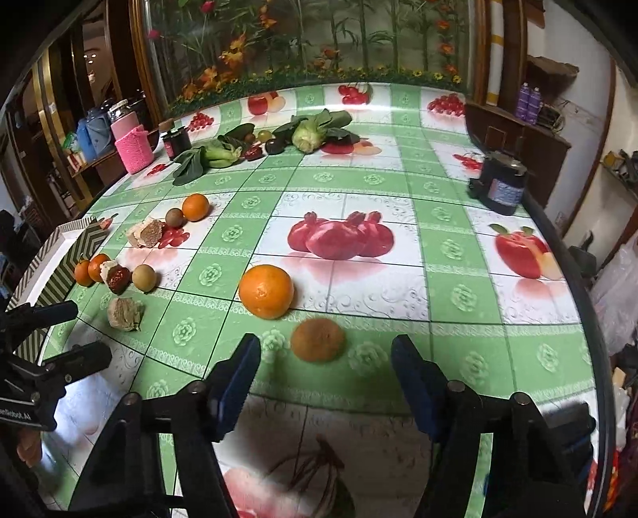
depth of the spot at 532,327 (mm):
130
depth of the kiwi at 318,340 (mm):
130
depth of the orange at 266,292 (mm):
137
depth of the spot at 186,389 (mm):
70
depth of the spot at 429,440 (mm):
97
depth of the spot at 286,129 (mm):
312
